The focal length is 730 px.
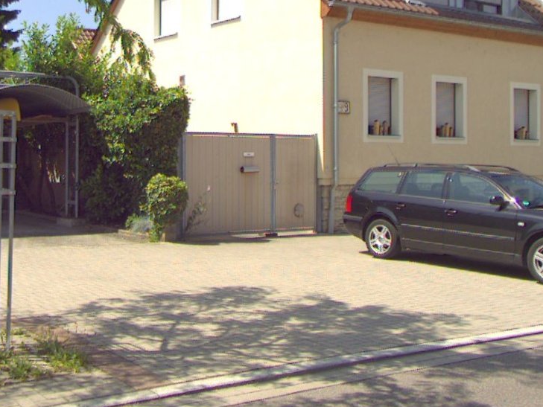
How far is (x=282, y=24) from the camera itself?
16930 millimetres

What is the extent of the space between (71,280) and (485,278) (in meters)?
5.39

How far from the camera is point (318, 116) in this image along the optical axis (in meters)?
16.3

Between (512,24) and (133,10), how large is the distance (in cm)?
1024

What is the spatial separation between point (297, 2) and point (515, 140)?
7.74 metres

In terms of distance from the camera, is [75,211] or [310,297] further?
[75,211]

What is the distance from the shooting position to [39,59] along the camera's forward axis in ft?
48.2

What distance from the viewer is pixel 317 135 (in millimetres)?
16382

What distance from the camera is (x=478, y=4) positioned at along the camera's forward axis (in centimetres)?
2088

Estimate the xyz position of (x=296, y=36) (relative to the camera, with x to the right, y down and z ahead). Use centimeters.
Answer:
(51, -360, 1667)

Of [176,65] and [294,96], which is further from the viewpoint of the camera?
[176,65]

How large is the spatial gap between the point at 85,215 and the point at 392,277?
7359mm

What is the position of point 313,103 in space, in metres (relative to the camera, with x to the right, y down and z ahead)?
(0.86, -2.09, 16.43)

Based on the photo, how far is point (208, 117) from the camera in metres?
19.0

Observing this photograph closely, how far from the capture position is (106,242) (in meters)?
12.2

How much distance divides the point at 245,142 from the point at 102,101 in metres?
3.06

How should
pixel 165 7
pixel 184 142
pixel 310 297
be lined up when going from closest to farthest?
pixel 310 297
pixel 184 142
pixel 165 7

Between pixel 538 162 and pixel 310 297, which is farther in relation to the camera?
pixel 538 162

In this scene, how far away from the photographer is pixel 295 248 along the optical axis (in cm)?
1273

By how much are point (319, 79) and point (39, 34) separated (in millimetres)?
6132

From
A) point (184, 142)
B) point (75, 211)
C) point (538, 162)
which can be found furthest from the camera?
point (538, 162)

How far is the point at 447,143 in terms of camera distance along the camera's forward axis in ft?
63.2

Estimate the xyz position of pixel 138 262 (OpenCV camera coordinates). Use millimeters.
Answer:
(-1847, 793, 10139)
